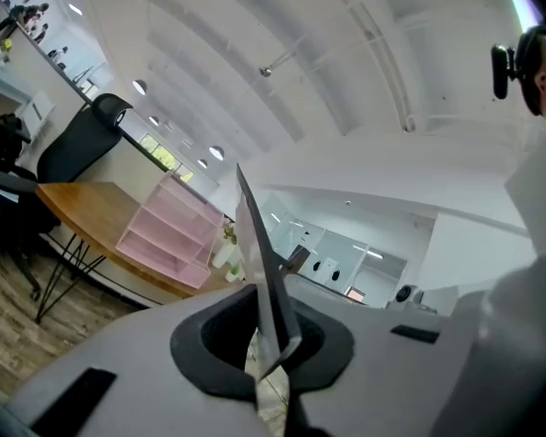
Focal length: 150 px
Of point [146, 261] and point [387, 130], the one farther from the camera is point [387, 130].
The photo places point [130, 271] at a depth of 12.4 in.
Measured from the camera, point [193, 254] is 17.8 in away.
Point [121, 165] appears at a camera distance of 23.9 in.
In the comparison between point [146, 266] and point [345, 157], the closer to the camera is point [146, 266].
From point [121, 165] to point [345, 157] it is 106.6 in.
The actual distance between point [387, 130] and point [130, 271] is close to 125.7 in.
